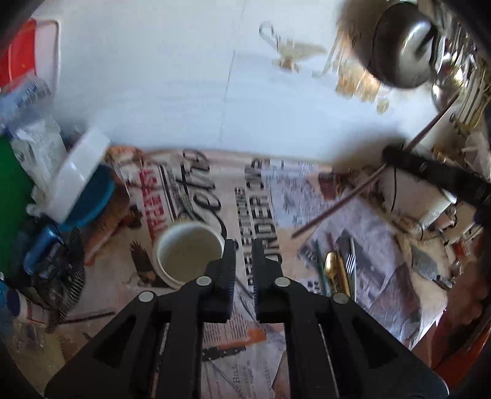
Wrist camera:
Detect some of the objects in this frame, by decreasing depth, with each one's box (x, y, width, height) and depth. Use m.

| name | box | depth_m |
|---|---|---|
| blue plastic object | [59, 165, 56, 67] | 0.266 |
| white cup | [153, 222, 72, 67] | 0.238 |

